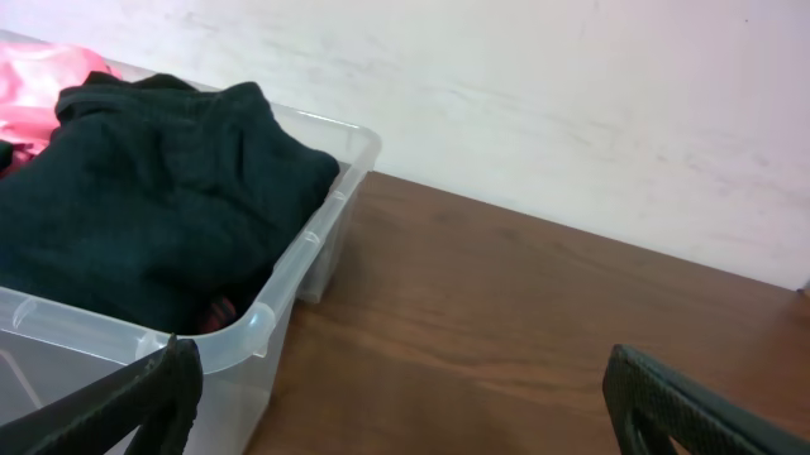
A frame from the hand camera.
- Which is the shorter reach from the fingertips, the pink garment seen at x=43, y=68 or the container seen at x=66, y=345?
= container
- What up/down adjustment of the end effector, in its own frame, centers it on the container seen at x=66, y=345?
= 0.027 m down
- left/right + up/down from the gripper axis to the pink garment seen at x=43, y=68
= 0.275 m to the left, 0.051 m up
